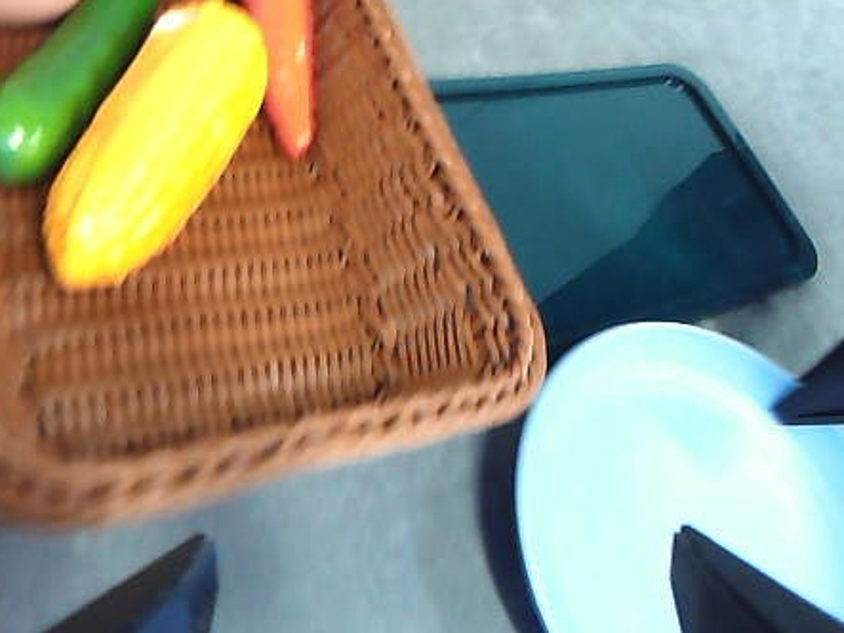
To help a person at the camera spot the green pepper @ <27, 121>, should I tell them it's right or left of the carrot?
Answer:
left
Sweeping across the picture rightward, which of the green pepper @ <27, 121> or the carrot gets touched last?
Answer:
the carrot
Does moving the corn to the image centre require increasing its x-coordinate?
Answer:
yes
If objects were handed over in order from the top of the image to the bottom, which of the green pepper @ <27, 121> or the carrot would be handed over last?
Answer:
the green pepper
